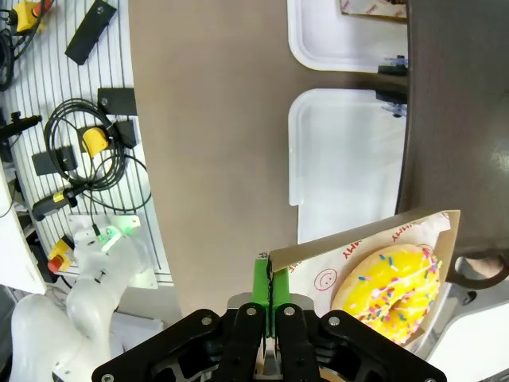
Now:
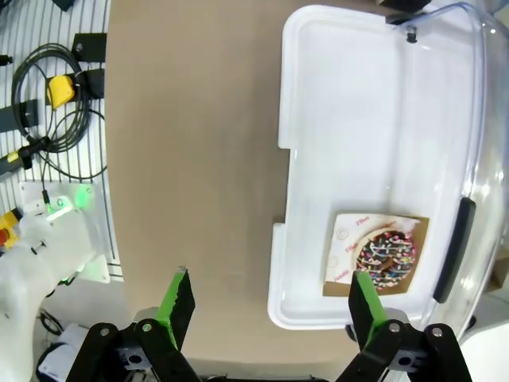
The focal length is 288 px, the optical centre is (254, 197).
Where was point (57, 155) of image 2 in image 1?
[100, 192]
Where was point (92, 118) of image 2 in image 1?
[128, 161]
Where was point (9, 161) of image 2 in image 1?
[54, 201]
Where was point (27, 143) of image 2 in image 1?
[69, 185]
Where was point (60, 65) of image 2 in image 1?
[88, 118]
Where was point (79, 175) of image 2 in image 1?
[122, 207]
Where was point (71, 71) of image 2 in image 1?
[101, 123]
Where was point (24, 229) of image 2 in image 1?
[81, 260]
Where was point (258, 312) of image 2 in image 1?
hidden
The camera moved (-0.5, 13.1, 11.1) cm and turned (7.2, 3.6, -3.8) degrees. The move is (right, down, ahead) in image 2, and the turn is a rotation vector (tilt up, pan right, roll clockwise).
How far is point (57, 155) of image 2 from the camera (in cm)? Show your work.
In image 1: (100, 192)
Lens distortion: too large to triangulate
Depth ≈ 50.9 cm
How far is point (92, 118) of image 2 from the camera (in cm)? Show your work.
In image 1: (128, 161)
Lens distortion: too large to triangulate
Depth ≈ 49.1 cm
